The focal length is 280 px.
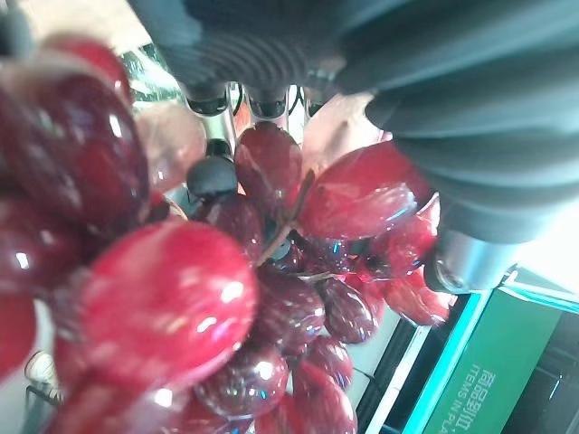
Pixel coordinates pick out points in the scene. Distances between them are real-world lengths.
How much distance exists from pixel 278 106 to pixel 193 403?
0.114 m

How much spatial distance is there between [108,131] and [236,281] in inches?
1.84

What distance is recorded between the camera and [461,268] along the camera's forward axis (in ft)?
0.241

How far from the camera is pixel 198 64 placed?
0.249 feet

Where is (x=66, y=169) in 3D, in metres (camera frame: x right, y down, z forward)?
(-0.053, -0.015, 0.065)

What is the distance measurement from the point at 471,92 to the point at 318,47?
0.030 metres

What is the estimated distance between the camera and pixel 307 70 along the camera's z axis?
2.73 inches

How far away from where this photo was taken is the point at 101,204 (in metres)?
0.071

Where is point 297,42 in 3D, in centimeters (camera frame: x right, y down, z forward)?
(0.0, -4.0, 6.0)

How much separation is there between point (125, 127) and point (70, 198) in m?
0.021

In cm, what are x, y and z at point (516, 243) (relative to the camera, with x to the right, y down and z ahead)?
(4.6, 0.2, 6.0)

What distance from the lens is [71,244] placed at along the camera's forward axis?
0.231 ft

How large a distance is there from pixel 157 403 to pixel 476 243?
0.081 metres

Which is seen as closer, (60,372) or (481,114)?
(481,114)

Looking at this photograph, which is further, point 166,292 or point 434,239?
point 434,239

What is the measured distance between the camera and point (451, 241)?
70mm

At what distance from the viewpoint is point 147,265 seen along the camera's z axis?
0.206 ft

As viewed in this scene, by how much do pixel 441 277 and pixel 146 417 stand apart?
0.083 metres

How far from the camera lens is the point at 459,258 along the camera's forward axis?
0.071m

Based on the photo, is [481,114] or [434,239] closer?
[481,114]

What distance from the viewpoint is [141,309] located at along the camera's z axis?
6.2cm
